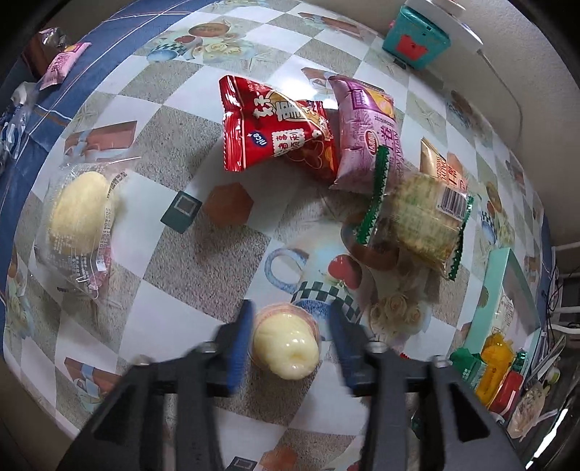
The point at (379, 233) is how far from the camera?
[a] 68mm
[b] 130mm
b

Range to the point at (451, 304)?
[a] 164mm
[b] 343mm
[c] 237mm
a

Which one is less deep in the scene, the point at (392, 108) or the point at (118, 347)?
[a] the point at (118, 347)
[b] the point at (392, 108)
a

